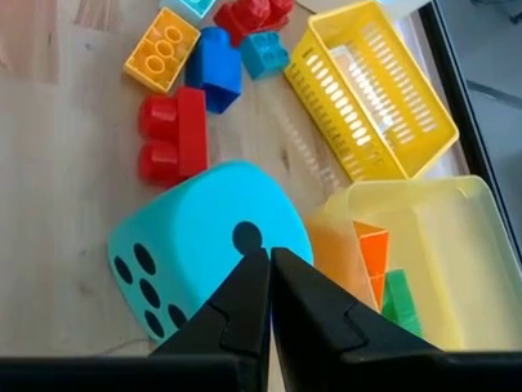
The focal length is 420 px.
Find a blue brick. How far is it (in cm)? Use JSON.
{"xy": [215, 61], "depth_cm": 29.6}
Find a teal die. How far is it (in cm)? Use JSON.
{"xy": [223, 215], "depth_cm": 20.0}
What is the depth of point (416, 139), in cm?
40.7
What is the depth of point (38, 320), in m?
0.218
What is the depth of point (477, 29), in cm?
269.1
